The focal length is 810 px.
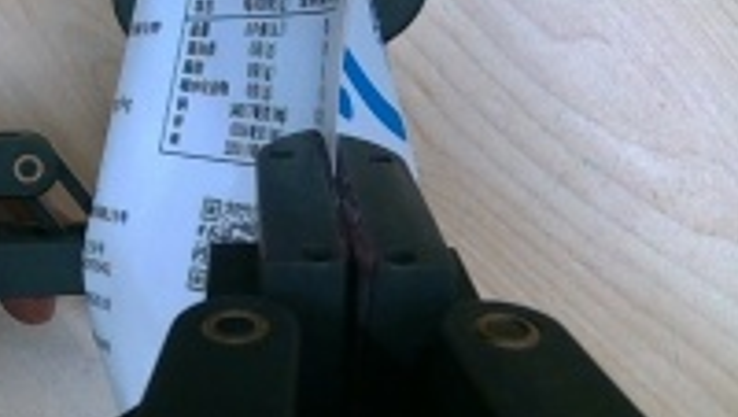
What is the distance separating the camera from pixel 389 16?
185mm

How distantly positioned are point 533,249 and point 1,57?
0.188 meters

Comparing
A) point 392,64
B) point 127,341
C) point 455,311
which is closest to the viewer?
point 455,311

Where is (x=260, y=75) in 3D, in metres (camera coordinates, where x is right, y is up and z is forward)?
(-0.015, 0.019, 0.111)

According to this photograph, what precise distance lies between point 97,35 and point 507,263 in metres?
0.156

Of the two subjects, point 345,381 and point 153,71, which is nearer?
point 345,381

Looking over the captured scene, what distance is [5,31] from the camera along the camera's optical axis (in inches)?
9.84

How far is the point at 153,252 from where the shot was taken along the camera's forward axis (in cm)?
13.7

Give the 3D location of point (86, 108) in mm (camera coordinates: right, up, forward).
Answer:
(-93, 33, 255)

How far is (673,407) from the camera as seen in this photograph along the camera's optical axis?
28.7 cm

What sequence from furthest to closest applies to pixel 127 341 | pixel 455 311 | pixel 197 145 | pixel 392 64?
pixel 392 64, pixel 127 341, pixel 197 145, pixel 455 311

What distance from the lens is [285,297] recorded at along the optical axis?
81mm

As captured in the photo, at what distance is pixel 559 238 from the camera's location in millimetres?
278

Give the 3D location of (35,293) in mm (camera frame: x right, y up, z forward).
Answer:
(-59, -15, 137)

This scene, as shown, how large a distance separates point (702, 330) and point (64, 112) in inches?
8.85

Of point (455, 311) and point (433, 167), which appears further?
point (433, 167)

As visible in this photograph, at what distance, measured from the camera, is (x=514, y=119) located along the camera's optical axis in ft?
0.898

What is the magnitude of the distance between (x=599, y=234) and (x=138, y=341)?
0.603 ft

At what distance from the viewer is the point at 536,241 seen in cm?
27.7

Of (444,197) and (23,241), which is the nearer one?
(23,241)

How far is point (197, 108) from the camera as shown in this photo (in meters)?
0.118

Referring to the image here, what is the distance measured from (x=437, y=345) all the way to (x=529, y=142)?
205 mm

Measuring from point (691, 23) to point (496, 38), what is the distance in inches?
2.56
